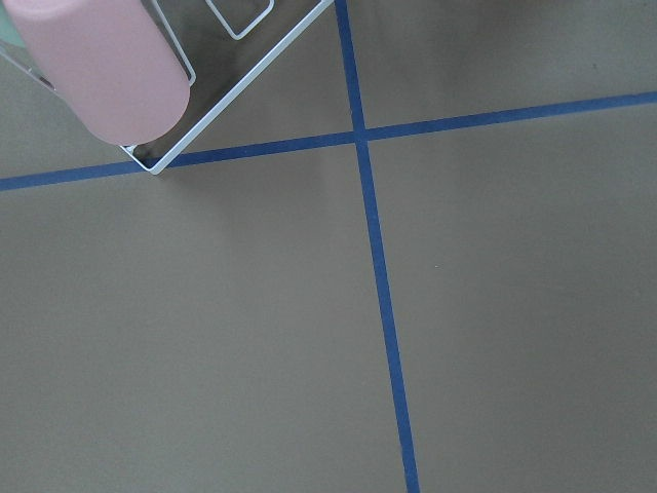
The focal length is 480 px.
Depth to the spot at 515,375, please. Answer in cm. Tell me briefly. I'd say 38.6 cm.
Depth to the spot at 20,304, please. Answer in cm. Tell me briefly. I'd say 38.4 cm.
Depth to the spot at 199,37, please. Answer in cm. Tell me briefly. I'd say 39.7 cm.
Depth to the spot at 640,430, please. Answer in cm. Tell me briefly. I'd say 38.5 cm.
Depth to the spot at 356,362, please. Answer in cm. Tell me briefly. I'd say 38.5 cm.
